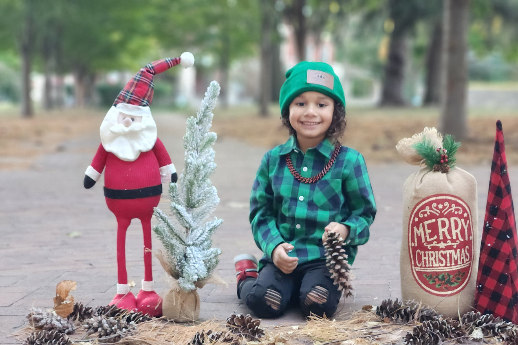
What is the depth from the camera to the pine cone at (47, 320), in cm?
320.7
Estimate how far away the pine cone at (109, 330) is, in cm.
315.6
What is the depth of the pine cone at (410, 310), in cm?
334.8
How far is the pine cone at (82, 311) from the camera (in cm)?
338.7
